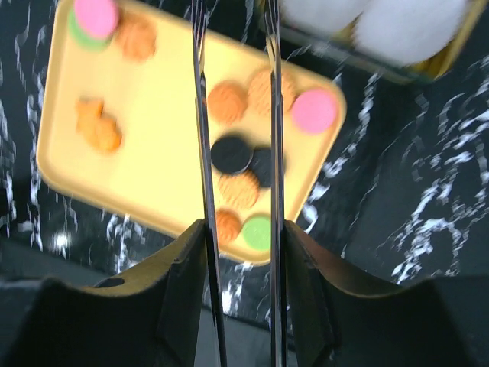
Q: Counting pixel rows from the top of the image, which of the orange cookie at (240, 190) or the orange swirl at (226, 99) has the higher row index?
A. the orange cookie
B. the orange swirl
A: A
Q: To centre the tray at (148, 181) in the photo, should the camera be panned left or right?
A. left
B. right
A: A
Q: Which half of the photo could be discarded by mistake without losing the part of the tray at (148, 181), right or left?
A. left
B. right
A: B
